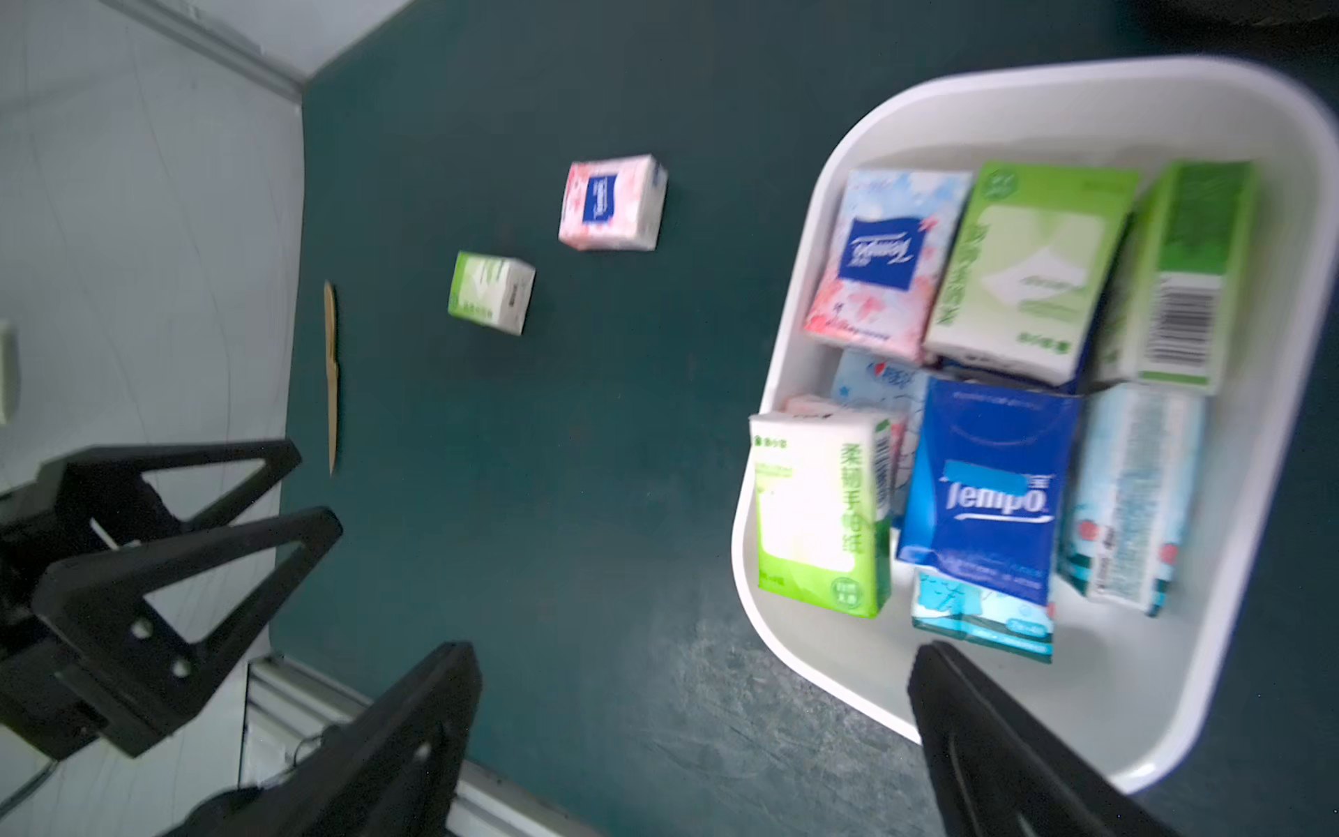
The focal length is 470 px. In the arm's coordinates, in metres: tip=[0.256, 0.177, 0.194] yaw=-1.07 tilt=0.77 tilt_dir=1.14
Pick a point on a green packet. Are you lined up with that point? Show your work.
Green packet: at (820, 457)
Spot straight below the gripper: (824, 582)
Offset right in the picture ≈ 0.002 m
Offset up in the picture ≈ 0.046 m
Picture right, in the arm's axes = (cos(yaw), sin(yaw)) = (cos(-1.07), sin(-1.07)) = (0.480, -0.877)
Picture up, in the arm's axes = (-sin(yaw), cos(yaw)) = (0.877, 0.480)
Move = offset right × picture right + offset up × picture up = 0.002 × (0.480, -0.877) + 0.046 × (0.877, 0.480) = (0.041, 0.020) m
Goal = tip + move = (0.256, 0.177) + (0.041, 0.020) = (0.297, 0.197) m
Length of the move = √(0.041² + 0.020²) = 0.046 m
Lined up (within 0.02 m)? 0.046 ≥ 0.02, so no
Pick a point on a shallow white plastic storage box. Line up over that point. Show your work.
Shallow white plastic storage box: at (1123, 695)
Spot straight below the gripper: (824, 582)
Offset right in the picture ≈ 0.097 m
Offset up in the picture ≈ -0.036 m
Picture right, in the arm's axes = (cos(yaw), sin(yaw)) = (cos(-1.07), sin(-1.07)) = (0.480, -0.877)
Picture up, in the arm's axes = (-sin(yaw), cos(yaw)) = (0.877, 0.480)
Move = offset right × picture right + offset up × picture up = 0.097 × (0.480, -0.877) + (-0.036) × (0.877, 0.480) = (0.015, -0.102) m
Goal = tip + move = (0.256, 0.177) + (0.015, -0.102) = (0.271, 0.075) m
Length of the move = √(0.015² + (-0.102)²) = 0.103 m
Lined up before moving (within 0.02 m)? 0.103 ≥ 0.02, so no
